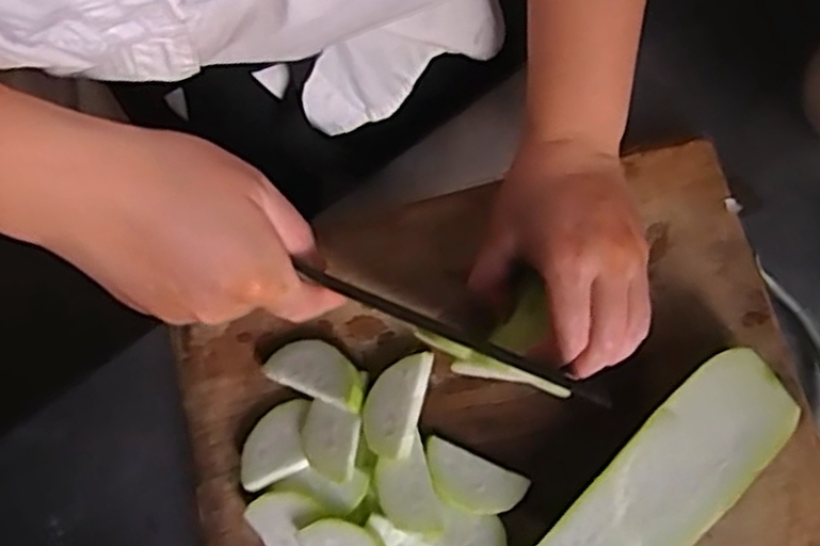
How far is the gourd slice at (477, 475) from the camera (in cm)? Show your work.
Edge pixels: (425, 447), (526, 493)
True size ≈ 6.3 cm
Size in pixels = √((526 − 425)² + (493 − 447)²) = 111 px
Focal length ≈ 750 px
Depth = focal length × true size / size in pixels = 750 × 6.3 / 111 = 42.6 cm
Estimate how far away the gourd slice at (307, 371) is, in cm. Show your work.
Edge pixels: (265, 361), (363, 401)
True size ≈ 6.2 cm
Size in pixels = √((363 − 265)² + (401 − 361)²) = 106 px
Depth = focal length × true size / size in pixels = 750 × 6.2 / 106 = 43.9 cm
